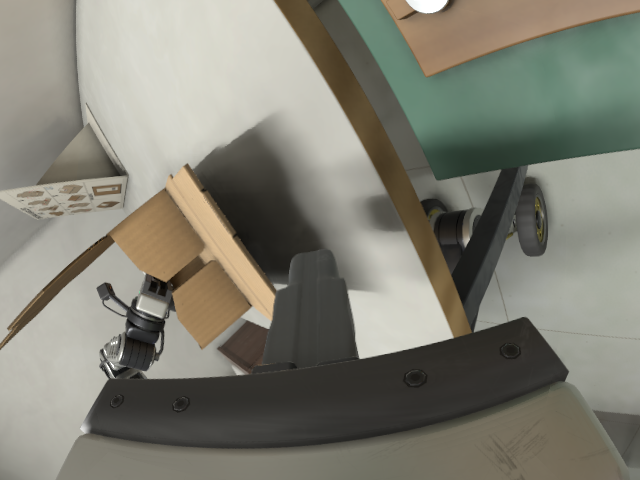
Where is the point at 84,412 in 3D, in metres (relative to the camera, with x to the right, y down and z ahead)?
(-1.231, 0.902, 1.134)

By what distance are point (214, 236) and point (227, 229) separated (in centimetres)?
5.7

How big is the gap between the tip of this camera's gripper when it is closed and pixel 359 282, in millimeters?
88

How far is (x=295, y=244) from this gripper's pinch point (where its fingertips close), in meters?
0.109

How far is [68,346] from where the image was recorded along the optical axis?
44.93 inches

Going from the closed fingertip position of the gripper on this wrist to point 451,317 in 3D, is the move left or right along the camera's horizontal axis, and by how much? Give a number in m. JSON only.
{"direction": "right", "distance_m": 0.092}

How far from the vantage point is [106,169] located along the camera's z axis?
1.870ft

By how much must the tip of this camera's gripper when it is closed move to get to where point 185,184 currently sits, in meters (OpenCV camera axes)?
(-0.073, -0.045, 0.010)

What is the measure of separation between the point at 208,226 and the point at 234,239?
4.9 cm

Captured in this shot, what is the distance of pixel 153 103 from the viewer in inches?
10.61

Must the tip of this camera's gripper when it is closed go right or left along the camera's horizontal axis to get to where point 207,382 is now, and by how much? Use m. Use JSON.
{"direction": "left", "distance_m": 0.024}

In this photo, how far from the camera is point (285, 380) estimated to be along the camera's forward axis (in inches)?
2.42

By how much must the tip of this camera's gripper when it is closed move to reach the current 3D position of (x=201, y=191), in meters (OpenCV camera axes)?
(-0.055, -0.037, -0.011)

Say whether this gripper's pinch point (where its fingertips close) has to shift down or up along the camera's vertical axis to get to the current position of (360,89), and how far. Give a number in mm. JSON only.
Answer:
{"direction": "up", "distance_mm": 93}

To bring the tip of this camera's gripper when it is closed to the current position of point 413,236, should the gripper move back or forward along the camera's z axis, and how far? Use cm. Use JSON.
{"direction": "forward", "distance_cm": 1.9}

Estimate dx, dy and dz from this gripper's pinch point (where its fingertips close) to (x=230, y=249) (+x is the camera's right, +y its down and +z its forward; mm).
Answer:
(-51, -9, 27)

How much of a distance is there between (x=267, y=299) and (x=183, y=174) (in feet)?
0.306

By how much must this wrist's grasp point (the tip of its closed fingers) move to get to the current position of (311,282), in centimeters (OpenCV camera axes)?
(-0.1, 0.3, -3.0)

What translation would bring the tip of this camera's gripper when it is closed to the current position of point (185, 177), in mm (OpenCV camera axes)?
(-67, -46, -3)

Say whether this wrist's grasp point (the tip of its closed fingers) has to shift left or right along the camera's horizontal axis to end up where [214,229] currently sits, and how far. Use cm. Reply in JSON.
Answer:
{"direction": "left", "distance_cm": 6.1}
